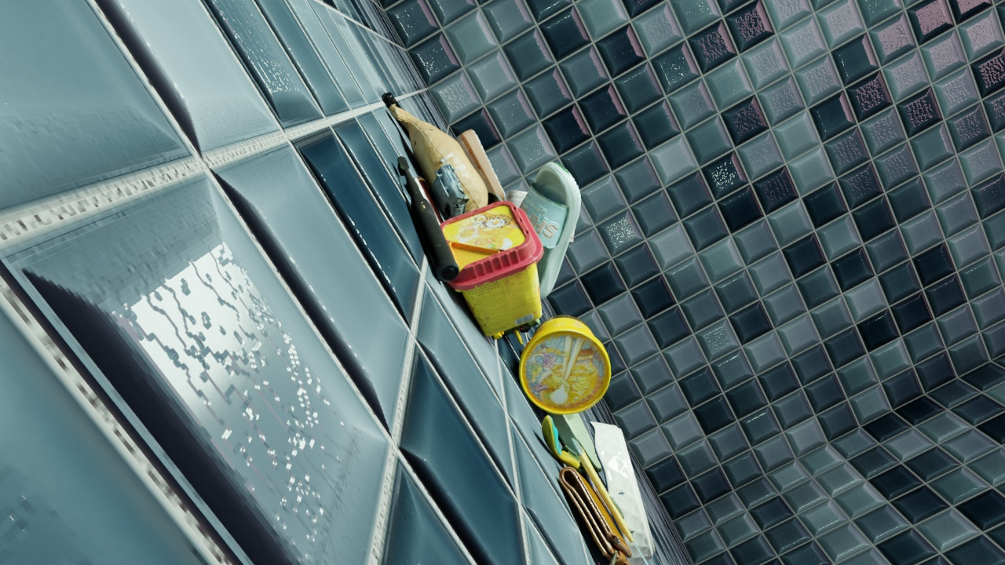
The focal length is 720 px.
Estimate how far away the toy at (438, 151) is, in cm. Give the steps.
Edge pixels: (394, 100), (453, 216)
Real size across the view: about 20.4 cm
Size in pixels = sqrt((453 - 394)^2 + (216 - 100)^2) = 130 px
Depth = focal length * real size / size in pixels = 720 * 20.4 / 130 = 113.0 cm
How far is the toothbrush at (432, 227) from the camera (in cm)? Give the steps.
Edge pixels: (402, 156), (450, 281)
Real size across the view: about 15.4 cm
Size in pixels = sqrt((450 - 402)^2 + (281 - 156)^2) = 134 px
Depth = focal length * real size / size in pixels = 720 * 15.4 / 134 = 82.7 cm
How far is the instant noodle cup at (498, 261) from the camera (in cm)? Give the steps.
Edge pixels: (497, 201), (496, 339)
Real size across the view: about 16.3 cm
Size in pixels = sqrt((497 - 496)^2 + (339 - 201)^2) = 138 px
Depth = focal length * real size / size in pixels = 720 * 16.3 / 138 = 85.0 cm
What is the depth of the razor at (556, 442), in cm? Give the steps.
Edge pixels: (543, 418), (578, 468)
Real size across the view: about 7.5 cm
Size in pixels = sqrt((578 - 543)^2 + (468 - 418)^2) = 61 px
Depth = focal length * real size / size in pixels = 720 * 7.5 / 61 = 88.5 cm
